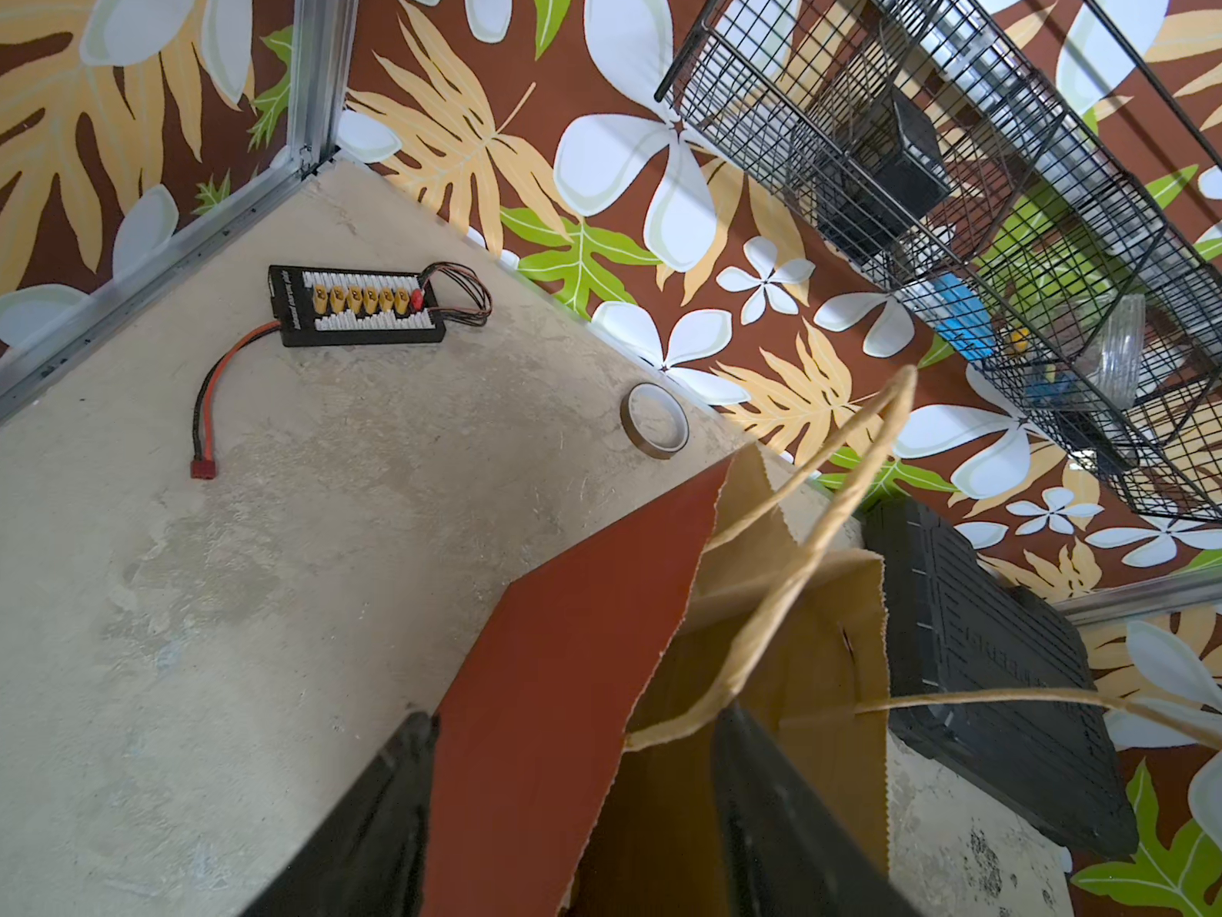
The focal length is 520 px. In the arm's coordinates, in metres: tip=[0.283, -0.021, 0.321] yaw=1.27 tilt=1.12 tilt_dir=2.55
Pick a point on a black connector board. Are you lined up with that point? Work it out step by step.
Black connector board: pixel (355, 306)
Going straight down, the gripper lands at: (337, 786)
Gap right in the image ≈ -0.069 m (as if seen from straight overhead; perspective puts the point's pixel right of the landing spot)
Gap up in the image ≈ 0.338 m
Image right, in the arm's axes = (cos(yaw), sin(yaw)) = (cos(1.27), sin(1.27)) = (0.296, 0.955)
Image up, in the arm's axes = (-sin(yaw), cos(yaw)) = (-0.955, 0.296)
Move = gap right × image right + gap up × image up = -0.069 × (0.296, 0.955) + 0.338 × (-0.955, 0.296) = (-0.343, 0.034) m
Target = tip + move = (0.283, -0.021) + (-0.343, 0.034) = (-0.060, 0.013) m
Distance to move = √((-0.343)² + 0.034²) = 0.345 m
Lined up (within 0.02 m)? 0.345 ≥ 0.02, so no
